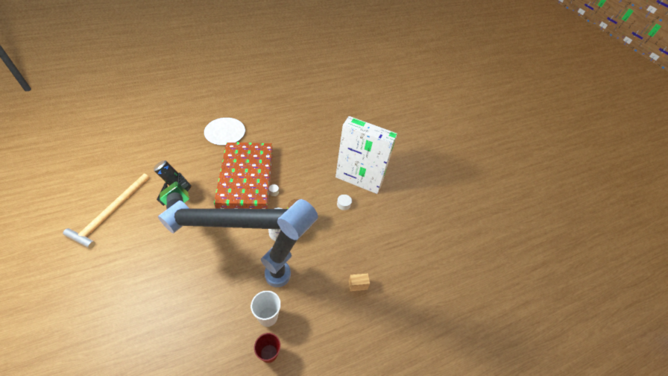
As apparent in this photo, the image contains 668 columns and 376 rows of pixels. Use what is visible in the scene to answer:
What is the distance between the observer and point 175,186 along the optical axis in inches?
42.95

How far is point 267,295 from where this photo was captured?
3.424ft

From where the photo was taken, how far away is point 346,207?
52.99 inches

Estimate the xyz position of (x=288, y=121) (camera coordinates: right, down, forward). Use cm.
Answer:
(-21.6, -31.0, 164.5)

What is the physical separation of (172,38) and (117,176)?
3.358ft

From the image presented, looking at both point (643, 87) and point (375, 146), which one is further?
point (643, 87)

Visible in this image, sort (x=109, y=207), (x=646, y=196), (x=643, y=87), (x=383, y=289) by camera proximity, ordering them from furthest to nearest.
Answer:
(x=643, y=87)
(x=646, y=196)
(x=109, y=207)
(x=383, y=289)

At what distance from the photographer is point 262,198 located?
129.6cm

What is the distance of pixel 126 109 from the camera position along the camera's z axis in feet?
5.262

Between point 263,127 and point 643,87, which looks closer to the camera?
point 263,127

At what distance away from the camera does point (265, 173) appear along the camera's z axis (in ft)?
4.493

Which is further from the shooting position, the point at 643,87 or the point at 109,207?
the point at 643,87

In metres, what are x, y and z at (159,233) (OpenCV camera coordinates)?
(-0.615, 0.161, 1.231)

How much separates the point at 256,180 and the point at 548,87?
176.1cm

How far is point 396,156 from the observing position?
1.568m

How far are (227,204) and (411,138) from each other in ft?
2.924

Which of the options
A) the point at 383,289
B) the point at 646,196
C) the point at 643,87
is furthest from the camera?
the point at 643,87

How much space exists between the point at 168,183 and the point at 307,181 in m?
0.517

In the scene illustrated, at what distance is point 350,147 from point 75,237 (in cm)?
98.6

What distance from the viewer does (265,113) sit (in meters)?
1.670

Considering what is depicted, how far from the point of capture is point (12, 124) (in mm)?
1488

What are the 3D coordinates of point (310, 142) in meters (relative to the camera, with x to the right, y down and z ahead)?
(-0.106, -0.203, 1.573)

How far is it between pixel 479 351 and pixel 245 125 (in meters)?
1.276
